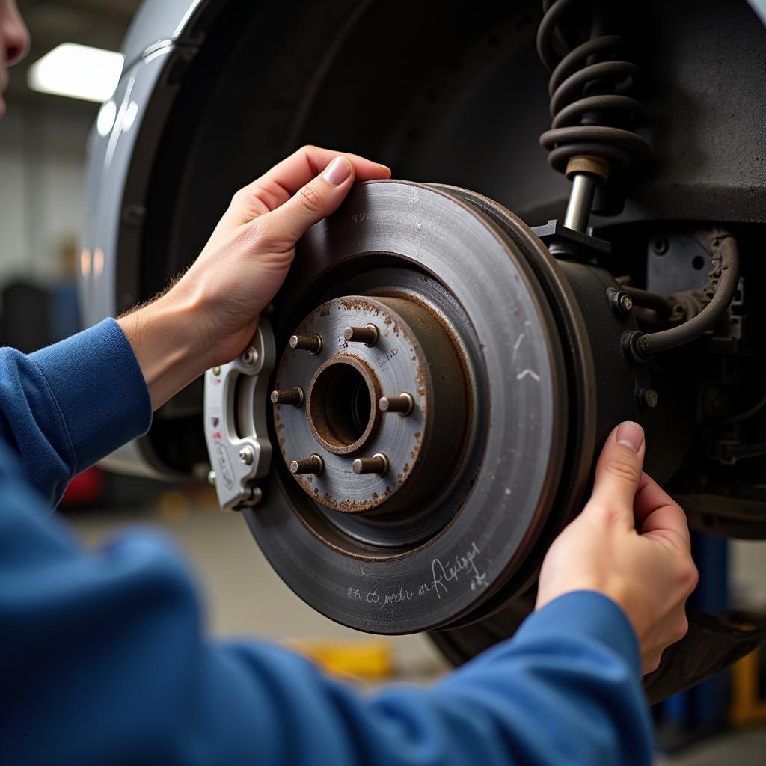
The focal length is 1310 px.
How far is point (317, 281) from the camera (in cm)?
90.8
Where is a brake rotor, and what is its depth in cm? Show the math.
Position in the image: (456, 408)
Edges: (398, 632), (426, 188)
Apparent size = √((426 - 398)² + (632 - 188)²) = 445 px
True size ≈ 28.1 cm
Depth = focal length × true size / apparent size = 1310 × 28.1 / 445 = 82.7 cm
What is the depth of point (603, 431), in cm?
80.1
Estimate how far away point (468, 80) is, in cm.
115.6
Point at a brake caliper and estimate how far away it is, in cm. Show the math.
Position in the image: (240, 422)
Edges: (230, 509), (262, 318)
Apparent size = √((262 - 230)² + (509 - 318)²) = 194 px
True size ≈ 13.8 cm
Depth = focal length × true size / apparent size = 1310 × 13.8 / 194 = 93.2 cm
